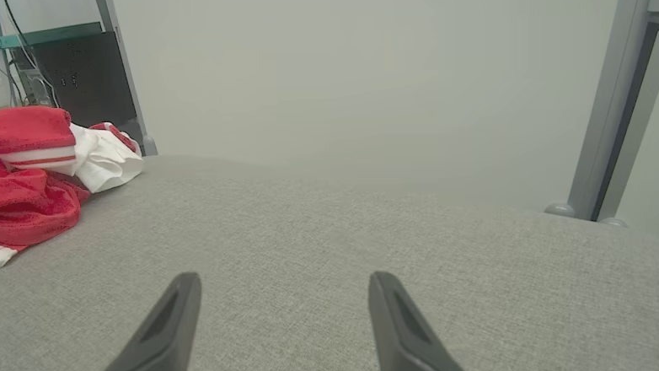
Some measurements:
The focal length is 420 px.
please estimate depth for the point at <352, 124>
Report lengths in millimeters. The camera is 765 millimeters from the point at <352, 124>.
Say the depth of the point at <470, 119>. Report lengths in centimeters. Depth: 66 centimeters.
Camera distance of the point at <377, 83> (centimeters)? 71 centimeters or so.
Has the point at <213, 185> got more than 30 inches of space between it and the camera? No
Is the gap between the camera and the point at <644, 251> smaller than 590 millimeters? Yes
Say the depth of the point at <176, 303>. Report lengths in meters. Roughly 0.09 meters.
